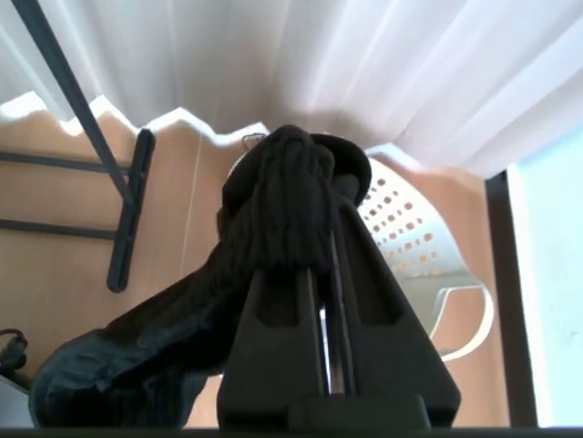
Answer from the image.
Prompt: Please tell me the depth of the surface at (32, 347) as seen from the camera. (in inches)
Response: The camera is 32.6 inches from the surface at (32, 347).

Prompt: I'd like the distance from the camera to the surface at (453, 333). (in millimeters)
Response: Looks like 996 millimeters.

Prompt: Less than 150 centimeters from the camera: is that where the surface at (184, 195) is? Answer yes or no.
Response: Yes

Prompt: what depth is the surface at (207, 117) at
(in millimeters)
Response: Maybe 998 millimeters.

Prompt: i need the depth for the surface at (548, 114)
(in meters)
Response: About 0.859 meters from the camera.

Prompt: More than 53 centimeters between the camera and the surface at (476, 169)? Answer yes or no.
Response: Yes

